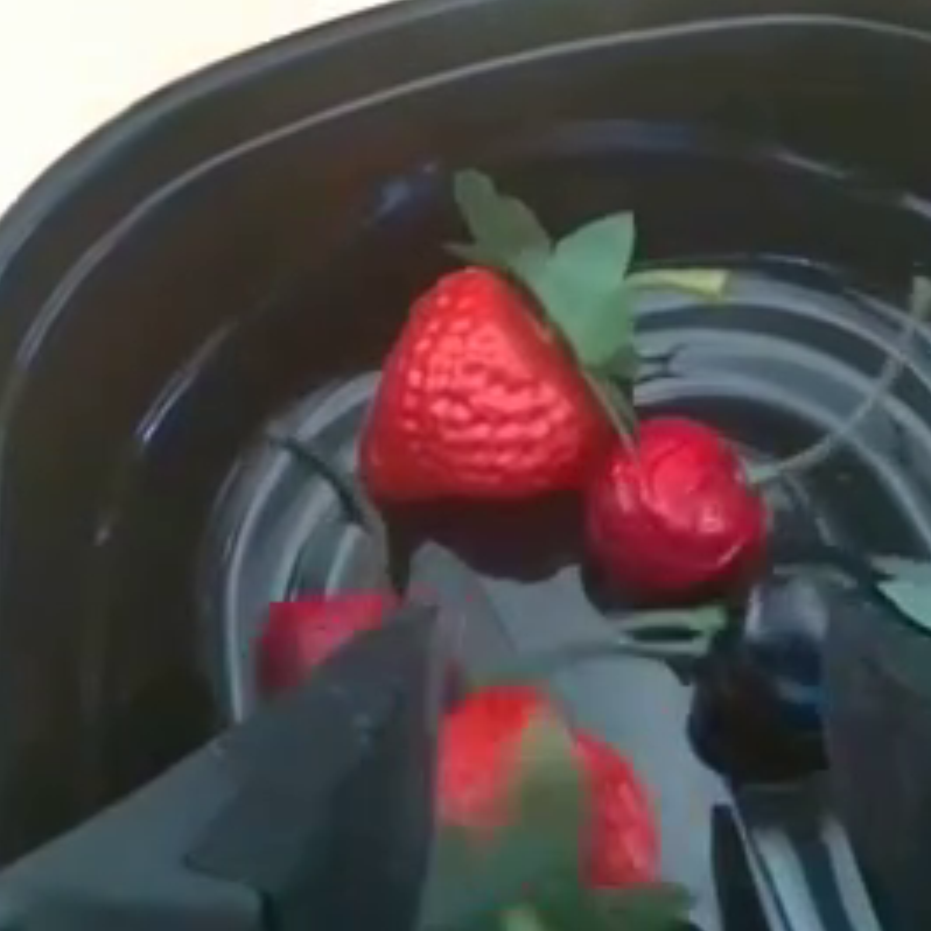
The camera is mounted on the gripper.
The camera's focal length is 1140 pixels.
To slide the round red berry toward the produce, which way do I push it, right or left, from the camera's view?
Left

For the round red berry to come early in a sideways sweep across the picture, which side should the sweep start on, right or left?
Right

